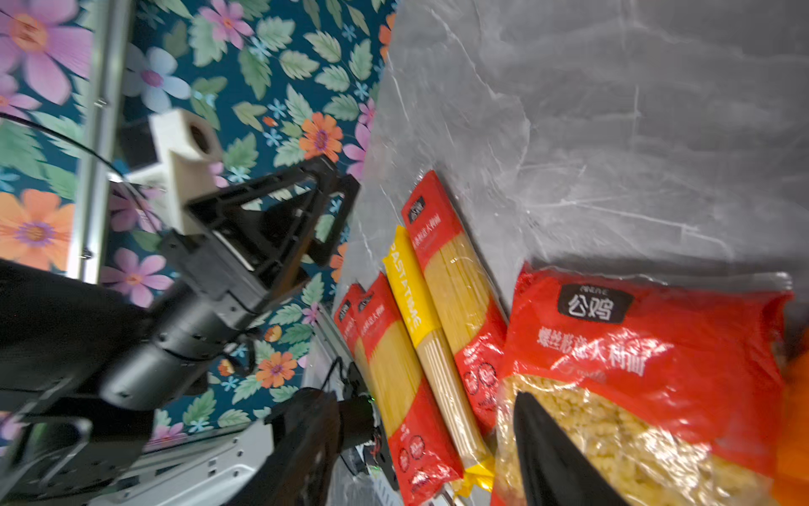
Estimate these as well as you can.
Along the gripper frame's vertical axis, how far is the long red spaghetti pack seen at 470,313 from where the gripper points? down by 113 mm
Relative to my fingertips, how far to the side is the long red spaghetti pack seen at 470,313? right by 57 mm
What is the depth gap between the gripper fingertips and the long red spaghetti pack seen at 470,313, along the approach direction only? 187 mm
